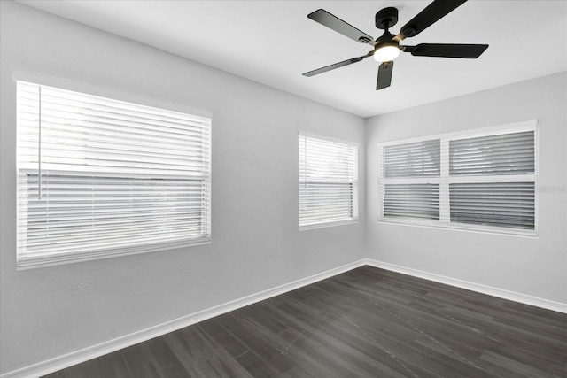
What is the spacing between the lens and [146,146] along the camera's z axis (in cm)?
253

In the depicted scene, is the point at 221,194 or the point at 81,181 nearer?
the point at 81,181

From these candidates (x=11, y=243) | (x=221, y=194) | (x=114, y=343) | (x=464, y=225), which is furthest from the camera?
(x=464, y=225)

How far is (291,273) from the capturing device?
148 inches

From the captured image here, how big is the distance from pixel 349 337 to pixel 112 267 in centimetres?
225

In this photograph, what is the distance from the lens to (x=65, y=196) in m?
2.12

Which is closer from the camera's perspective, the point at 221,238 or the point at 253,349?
the point at 253,349

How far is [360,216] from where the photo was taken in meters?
4.92

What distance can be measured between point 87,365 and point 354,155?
4.47 m

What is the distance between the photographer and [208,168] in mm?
2939

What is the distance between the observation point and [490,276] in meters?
3.57

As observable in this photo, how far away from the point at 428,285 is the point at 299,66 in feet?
11.4

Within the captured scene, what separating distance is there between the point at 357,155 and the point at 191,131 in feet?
10.2

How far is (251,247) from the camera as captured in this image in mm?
3295

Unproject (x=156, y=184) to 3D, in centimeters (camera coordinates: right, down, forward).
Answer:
(-124, -4, 260)

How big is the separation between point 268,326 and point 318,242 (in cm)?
166

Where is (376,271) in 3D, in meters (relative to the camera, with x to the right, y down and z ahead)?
(1.58, 1.40, 4.54)

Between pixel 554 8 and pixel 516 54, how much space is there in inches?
29.5

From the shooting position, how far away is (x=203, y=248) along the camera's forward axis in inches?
113

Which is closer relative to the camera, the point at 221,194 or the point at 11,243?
the point at 11,243

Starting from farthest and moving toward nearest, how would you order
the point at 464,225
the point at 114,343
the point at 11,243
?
the point at 464,225 → the point at 114,343 → the point at 11,243

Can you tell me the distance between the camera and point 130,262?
95.3 inches

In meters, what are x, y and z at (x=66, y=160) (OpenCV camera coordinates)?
(-1.74, -0.23, 2.13)
